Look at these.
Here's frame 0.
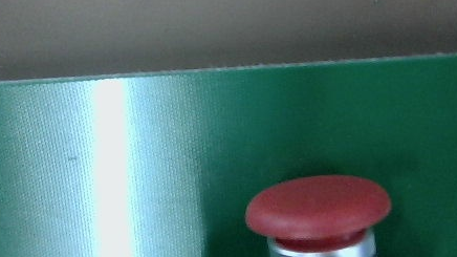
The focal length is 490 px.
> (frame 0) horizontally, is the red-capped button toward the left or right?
right
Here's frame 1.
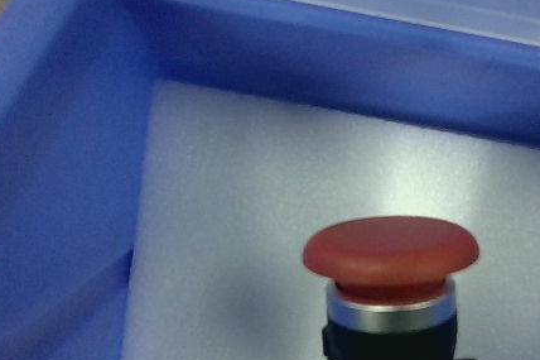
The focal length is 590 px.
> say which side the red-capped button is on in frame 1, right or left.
right
